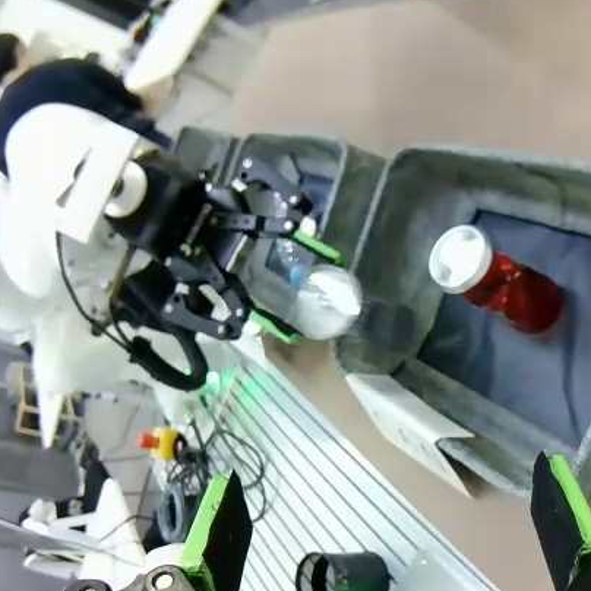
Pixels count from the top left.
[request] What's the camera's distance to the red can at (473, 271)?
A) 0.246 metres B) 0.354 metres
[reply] B
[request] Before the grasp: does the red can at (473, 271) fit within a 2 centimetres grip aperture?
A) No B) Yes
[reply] A
